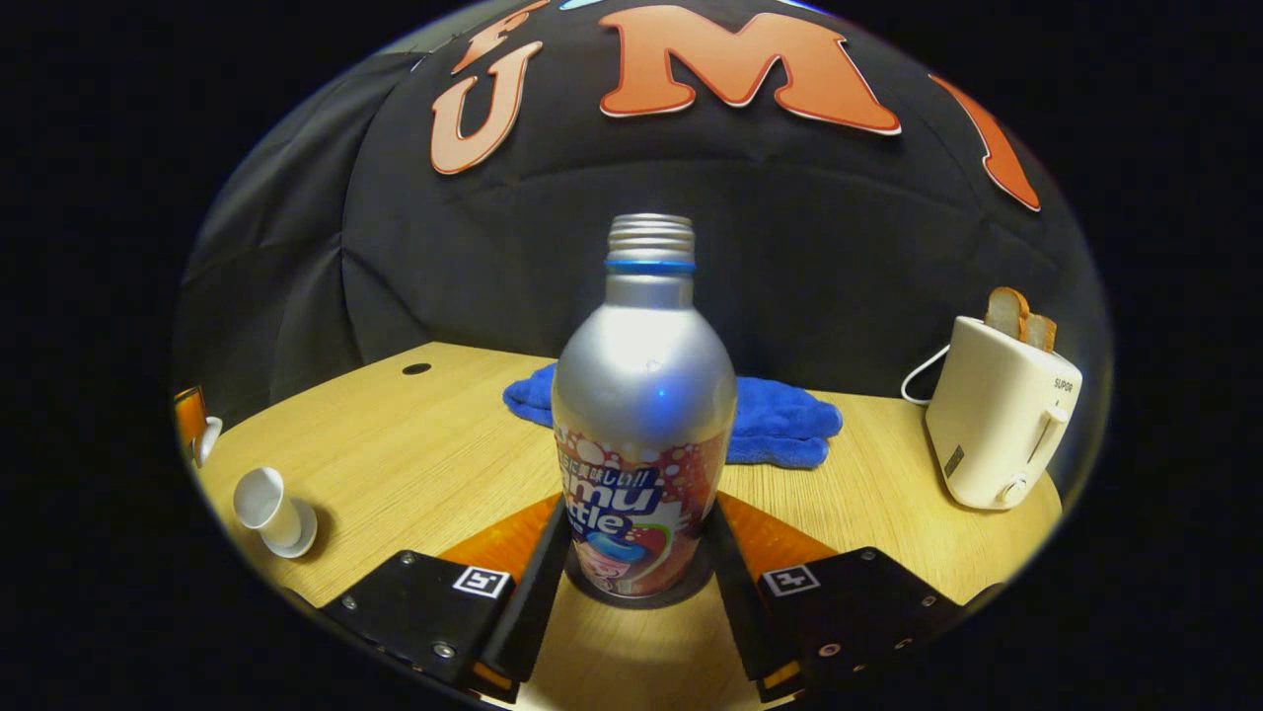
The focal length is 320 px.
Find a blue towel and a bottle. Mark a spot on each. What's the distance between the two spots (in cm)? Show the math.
Blue towel: pixel (782, 426), depth ≈ 24.9 cm
Bottle: pixel (642, 378), depth ≈ 7.8 cm
Difference in the image plane ≈ 14.0 cm
Depth difference = 24.9 - 7.8 = 17.1 cm
Distance = √(difference in the image plane² + depth difference²) = √(14.0² + 17.1²) = 22.1 cm
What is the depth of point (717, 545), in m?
0.099
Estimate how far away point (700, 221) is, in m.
0.319
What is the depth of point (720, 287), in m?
0.350
